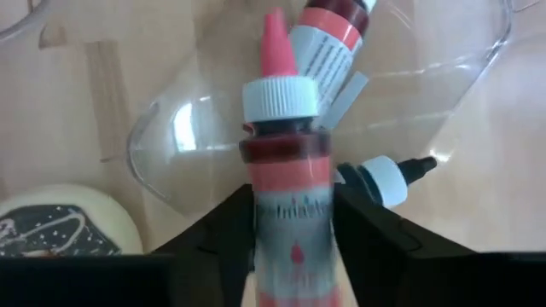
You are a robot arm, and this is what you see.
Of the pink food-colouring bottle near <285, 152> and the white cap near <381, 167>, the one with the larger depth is the white cap.
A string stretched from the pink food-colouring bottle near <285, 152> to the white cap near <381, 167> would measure 71 mm.
